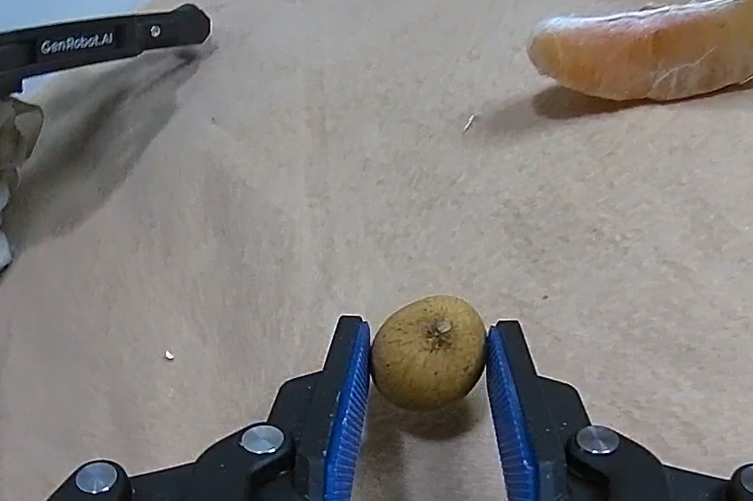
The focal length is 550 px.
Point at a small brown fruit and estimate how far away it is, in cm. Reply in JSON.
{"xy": [426, 356], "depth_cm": 10.9}
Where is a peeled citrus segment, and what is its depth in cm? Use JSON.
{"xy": [703, 45], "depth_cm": 17.1}
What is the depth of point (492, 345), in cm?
11.1
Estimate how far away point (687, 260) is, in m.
0.148
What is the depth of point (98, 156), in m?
0.237
